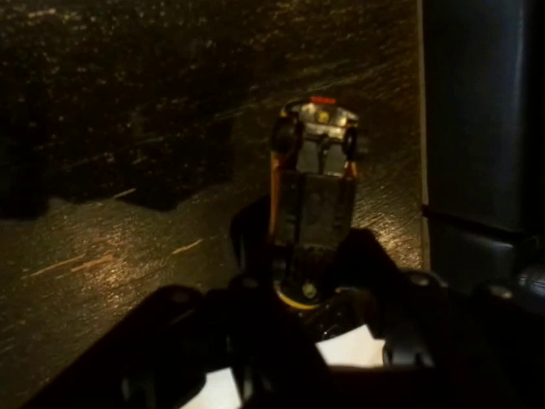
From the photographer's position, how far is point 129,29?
0.168m

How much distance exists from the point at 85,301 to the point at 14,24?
0.103 meters

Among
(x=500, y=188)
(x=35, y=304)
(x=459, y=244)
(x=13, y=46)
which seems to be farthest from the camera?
(x=459, y=244)

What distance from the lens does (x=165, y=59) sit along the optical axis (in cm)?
17.9

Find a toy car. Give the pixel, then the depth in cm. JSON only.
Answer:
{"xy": [315, 193], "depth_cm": 15.4}

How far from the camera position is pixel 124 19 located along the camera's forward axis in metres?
0.166

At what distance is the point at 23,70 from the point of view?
0.494 ft

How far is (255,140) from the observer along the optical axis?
0.698 ft

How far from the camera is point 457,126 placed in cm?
62.0

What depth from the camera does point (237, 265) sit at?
0.223 meters

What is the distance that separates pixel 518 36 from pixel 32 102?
533 mm

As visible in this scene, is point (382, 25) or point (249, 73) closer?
point (249, 73)

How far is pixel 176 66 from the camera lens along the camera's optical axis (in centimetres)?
18.2

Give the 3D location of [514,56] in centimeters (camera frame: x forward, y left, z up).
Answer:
(54.9, -26.0, 16.0)

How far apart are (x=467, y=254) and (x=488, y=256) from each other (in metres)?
0.030

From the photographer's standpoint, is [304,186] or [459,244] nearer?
[304,186]

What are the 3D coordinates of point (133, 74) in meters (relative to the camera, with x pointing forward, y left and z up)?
(0.173, 0.052, 0.048)

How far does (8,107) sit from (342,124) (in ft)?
0.362
